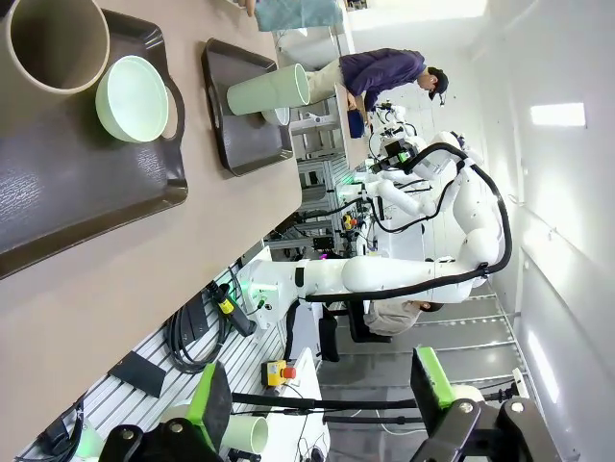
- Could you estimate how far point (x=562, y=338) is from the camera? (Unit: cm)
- approx. 258.9 cm
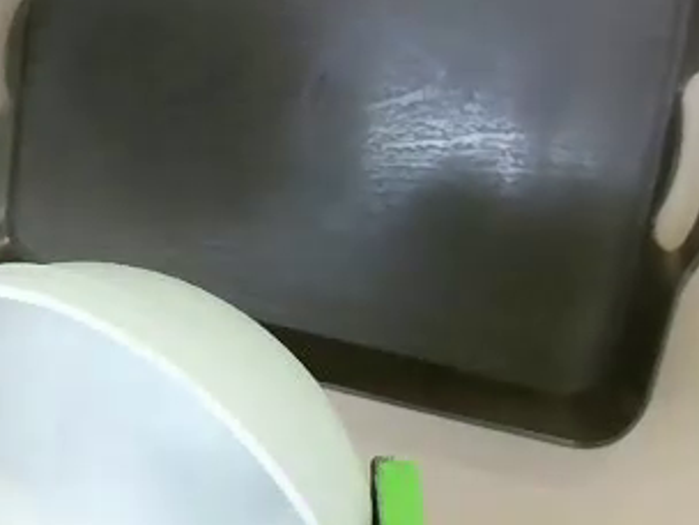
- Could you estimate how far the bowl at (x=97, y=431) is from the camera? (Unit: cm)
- approx. 16.2 cm
